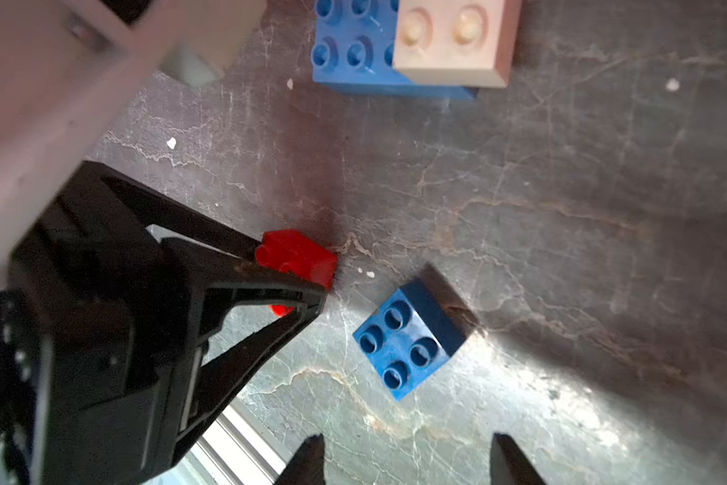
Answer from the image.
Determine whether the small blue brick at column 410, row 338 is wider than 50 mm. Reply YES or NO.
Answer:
NO
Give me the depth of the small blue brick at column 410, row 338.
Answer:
About 5.5 in from the camera.
